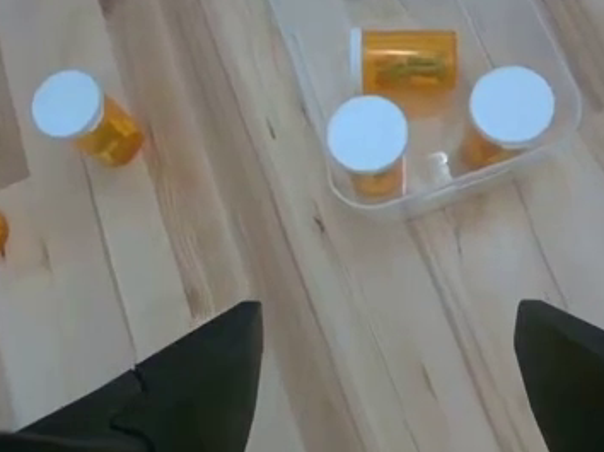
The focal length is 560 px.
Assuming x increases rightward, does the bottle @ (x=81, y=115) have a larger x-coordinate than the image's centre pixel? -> No.
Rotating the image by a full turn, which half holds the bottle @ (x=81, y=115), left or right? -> Left.
